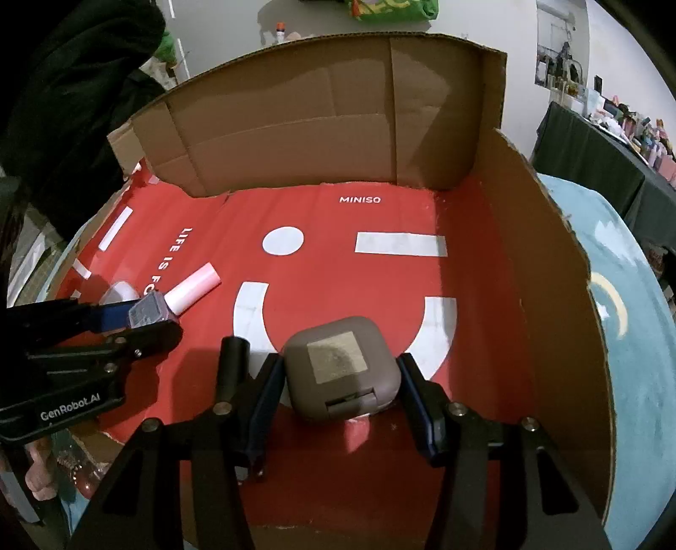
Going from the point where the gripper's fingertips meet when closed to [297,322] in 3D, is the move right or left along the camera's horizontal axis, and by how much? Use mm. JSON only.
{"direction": "left", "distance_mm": 25}

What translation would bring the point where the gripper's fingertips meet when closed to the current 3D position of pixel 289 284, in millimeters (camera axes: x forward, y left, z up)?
(38, 33, 42)

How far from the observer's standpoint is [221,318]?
15.6 cm

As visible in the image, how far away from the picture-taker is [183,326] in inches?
6.11

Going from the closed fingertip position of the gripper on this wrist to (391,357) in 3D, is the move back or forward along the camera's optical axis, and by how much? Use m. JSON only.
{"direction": "back", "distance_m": 0.022}

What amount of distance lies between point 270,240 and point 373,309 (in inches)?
3.92

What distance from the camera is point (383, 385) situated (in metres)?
0.097

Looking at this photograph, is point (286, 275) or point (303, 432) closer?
point (303, 432)

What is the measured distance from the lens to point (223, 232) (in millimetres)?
211

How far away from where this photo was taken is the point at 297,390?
101mm

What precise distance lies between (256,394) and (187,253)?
175 mm

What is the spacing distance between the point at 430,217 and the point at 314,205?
0.319ft

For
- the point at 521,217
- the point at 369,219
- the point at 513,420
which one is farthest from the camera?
the point at 369,219

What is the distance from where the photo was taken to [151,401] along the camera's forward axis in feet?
0.408

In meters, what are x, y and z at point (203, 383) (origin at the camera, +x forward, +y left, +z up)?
(0.130, 0.079, -0.053)

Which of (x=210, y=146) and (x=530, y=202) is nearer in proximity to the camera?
(x=530, y=202)

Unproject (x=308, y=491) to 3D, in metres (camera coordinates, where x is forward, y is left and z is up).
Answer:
(0.094, 0.014, -0.092)

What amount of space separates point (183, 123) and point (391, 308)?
0.847 feet

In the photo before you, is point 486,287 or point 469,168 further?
point 469,168

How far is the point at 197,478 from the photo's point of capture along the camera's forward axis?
0.046 meters

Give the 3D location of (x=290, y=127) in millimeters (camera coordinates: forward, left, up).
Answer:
(185, 41, 141)

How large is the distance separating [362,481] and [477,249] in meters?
0.151

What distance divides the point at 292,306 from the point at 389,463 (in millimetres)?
104

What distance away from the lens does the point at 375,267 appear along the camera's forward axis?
6.64 inches

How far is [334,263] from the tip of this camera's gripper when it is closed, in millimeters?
72

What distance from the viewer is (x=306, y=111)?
0.563 ft

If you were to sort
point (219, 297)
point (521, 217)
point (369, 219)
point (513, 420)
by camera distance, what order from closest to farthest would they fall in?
point (513, 420) → point (521, 217) → point (219, 297) → point (369, 219)
